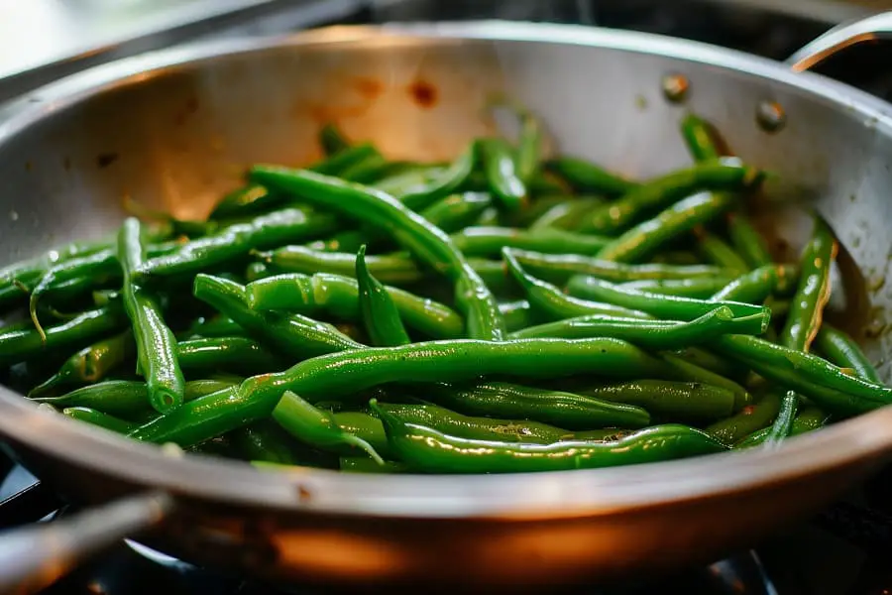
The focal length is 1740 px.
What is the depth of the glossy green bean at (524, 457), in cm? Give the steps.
Edge pixels: (382, 423), (723, 450)
Actual span ≈ 7.5 cm
Span in the image = √((723 - 382)² + (450 - 423)²) = 342 px
Distance from the camera = focal length · actual span / span in the image = 1740 · 7.5 / 342 = 38.2 cm
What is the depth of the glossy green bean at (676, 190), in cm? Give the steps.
Edge pixels: (579, 228), (755, 168)
Actual span ≈ 5.3 cm
Span in the image = √((755 - 579)² + (228 - 168)²) = 186 px
Distance from the camera = focal length · actual span / span in the image = 1740 · 5.3 / 186 = 49.6 cm
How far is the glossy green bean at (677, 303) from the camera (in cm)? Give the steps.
Edge pixels: (566, 283), (769, 318)
Actual span ≈ 5.2 cm
Span in the image = √((769 - 566)² + (318 - 283)²) = 206 px
Distance from the camera = focal length · actual span / span in the image = 1740 · 5.2 / 206 = 43.9 cm
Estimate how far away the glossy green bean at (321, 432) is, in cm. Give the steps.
Edge pixels: (278, 402), (383, 464)
Actual span ≈ 2.8 cm
Span in the image = √((383 - 278)² + (464 - 402)²) = 122 px
Distance from the camera = focal length · actual span / span in the image = 1740 · 2.8 / 122 = 39.9 cm
